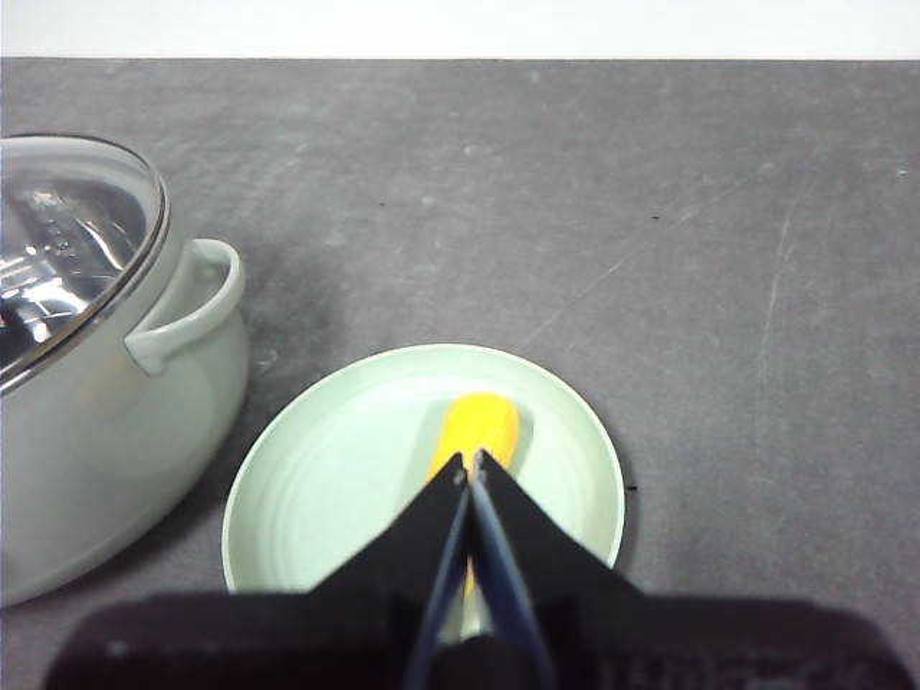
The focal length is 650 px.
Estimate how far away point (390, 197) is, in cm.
56.1
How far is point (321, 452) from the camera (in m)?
0.372
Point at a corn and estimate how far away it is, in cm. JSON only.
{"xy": [480, 429], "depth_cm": 33.3}
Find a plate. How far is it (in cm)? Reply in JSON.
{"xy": [331, 475], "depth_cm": 36.4}
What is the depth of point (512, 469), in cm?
35.8
